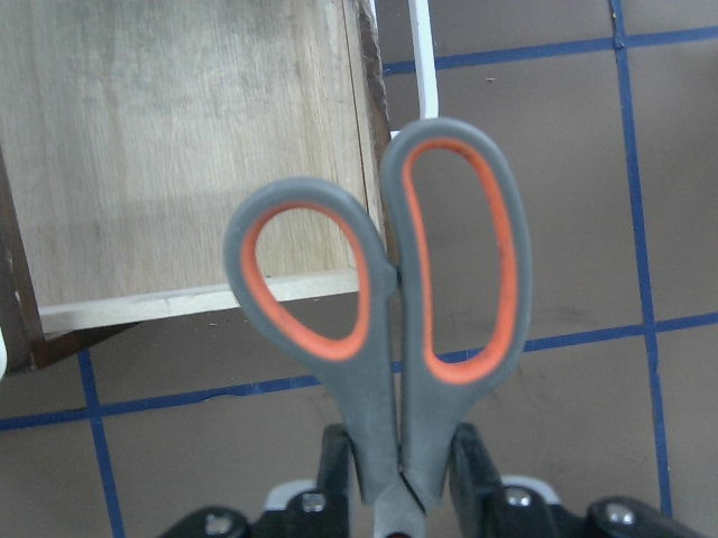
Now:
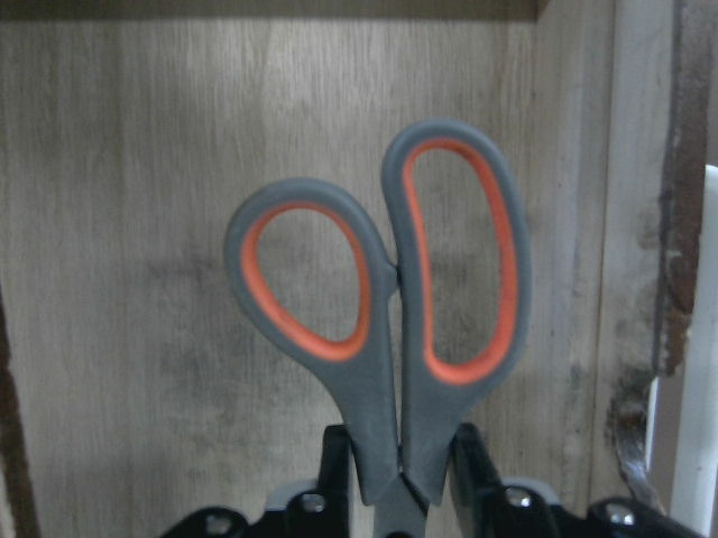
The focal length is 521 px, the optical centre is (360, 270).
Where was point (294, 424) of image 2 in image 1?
[158, 61]
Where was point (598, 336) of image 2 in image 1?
out of view
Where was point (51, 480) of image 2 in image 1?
out of view
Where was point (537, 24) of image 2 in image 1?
out of view
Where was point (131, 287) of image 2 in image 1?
out of view
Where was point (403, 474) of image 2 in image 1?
moved
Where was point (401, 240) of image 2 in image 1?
moved
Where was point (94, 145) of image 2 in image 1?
out of view
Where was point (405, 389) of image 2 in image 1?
moved
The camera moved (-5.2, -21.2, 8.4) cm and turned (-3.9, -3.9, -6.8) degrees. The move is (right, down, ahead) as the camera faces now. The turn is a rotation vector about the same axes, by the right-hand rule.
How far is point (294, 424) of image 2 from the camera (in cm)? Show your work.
Same point in image 1: (158, 61)
Lens distortion: small
Without the rotation = (158, 61) rotated by (3.9, 3.9, 6.8) degrees = (220, 3)
Parallax in y = 3 - 424 = -421 px
Pixels from centre = 3 - 270 = -267 px
Depth = (focal length * move down - pixels from centre * move ahead) / parallax = (521 * (-21.2) - (-267) * 8.4) / (-421) = (-11045.2 - (-2242.8)) / (-421) = -8802.4 / (-421) = 20.9 cm
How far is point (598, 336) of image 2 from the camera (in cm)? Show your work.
Same point in image 1: out of view, so can't triangulate
Depth by eye: about 17.1 cm
